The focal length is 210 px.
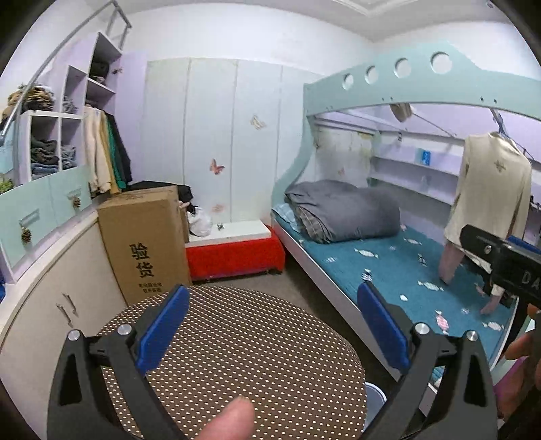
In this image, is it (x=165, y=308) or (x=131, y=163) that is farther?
(x=131, y=163)

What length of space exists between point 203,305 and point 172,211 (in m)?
0.700

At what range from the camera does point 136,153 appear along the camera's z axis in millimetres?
1308

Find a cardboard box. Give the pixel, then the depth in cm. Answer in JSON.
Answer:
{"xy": [145, 243], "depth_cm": 97.0}

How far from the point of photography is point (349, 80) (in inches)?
43.38

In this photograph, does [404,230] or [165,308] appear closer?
[165,308]

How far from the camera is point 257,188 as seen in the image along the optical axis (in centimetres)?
182.1

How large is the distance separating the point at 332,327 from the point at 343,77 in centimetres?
167.4

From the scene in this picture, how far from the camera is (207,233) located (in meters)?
1.586

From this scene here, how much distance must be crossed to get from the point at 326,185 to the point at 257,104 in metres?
0.936

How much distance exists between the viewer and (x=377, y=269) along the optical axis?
1.113 metres

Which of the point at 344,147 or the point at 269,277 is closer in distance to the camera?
the point at 269,277

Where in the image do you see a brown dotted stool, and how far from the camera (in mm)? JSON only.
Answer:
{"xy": [237, 355], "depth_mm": 340}

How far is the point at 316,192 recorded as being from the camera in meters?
1.680

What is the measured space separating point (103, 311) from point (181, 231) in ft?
2.358

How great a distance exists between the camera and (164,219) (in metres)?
0.964

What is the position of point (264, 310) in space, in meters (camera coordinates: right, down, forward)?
(-0.018, 0.200, 0.463)

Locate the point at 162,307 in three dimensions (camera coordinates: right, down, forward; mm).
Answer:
(-52, 39, 83)

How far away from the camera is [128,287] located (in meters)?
1.020

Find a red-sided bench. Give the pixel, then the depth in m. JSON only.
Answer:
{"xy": [233, 250], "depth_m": 1.551}
